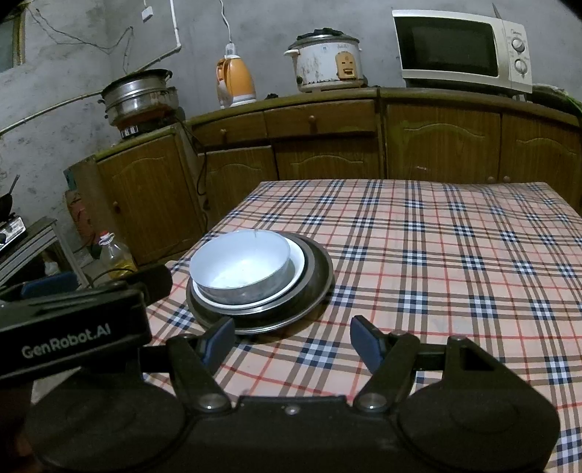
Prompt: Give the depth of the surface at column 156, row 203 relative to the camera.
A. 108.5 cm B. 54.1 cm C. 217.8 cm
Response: A. 108.5 cm

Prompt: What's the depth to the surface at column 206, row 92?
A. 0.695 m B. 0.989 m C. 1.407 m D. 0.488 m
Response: C. 1.407 m

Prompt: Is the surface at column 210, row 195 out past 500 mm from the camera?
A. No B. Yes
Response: B. Yes

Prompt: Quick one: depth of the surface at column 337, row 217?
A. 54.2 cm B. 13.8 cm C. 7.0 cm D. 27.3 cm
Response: A. 54.2 cm

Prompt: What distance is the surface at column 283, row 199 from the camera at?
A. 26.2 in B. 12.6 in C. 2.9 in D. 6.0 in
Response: A. 26.2 in

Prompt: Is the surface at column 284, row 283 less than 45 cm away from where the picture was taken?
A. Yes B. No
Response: A. Yes

